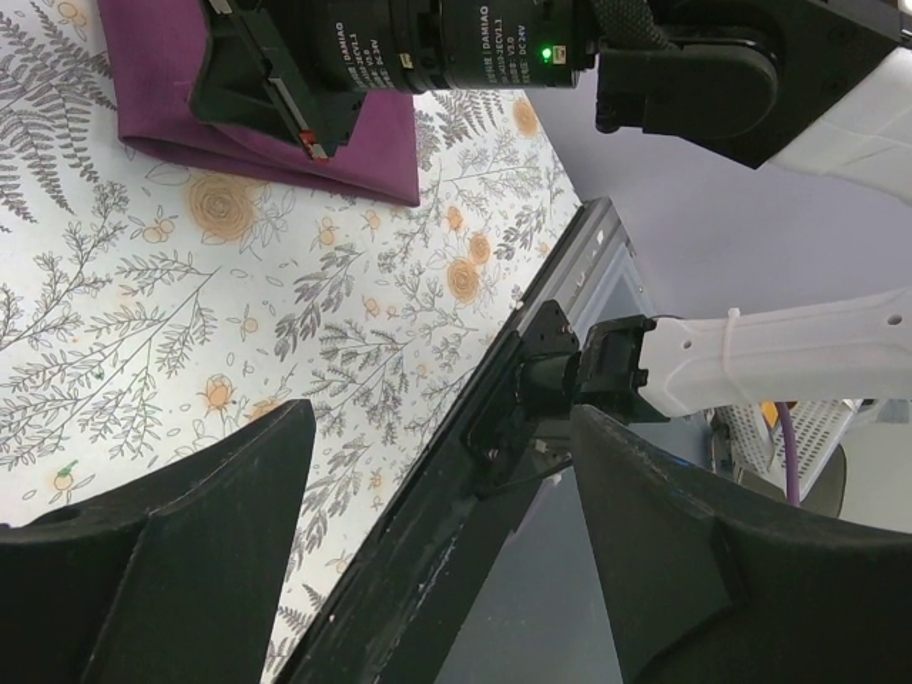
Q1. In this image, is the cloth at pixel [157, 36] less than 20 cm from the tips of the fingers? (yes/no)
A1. No

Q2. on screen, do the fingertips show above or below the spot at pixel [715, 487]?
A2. Above

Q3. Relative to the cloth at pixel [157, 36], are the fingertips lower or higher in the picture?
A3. Lower

